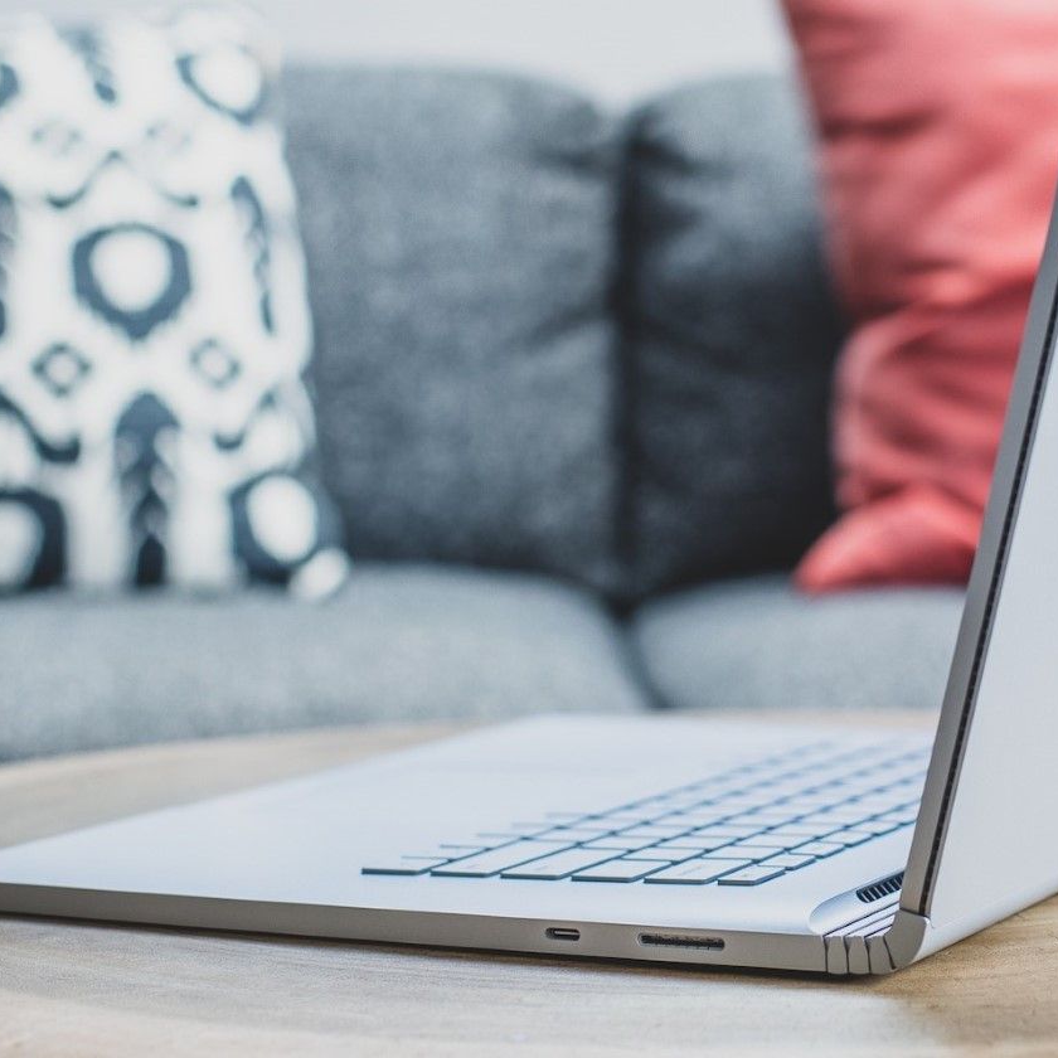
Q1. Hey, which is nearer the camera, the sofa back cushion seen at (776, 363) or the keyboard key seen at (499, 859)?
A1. The keyboard key

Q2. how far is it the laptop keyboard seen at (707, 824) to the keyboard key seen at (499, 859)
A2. ~0.06 meters

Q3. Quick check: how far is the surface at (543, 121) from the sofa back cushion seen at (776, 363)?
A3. ~0.24 meters

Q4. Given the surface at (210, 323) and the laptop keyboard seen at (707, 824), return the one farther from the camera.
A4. The surface at (210, 323)

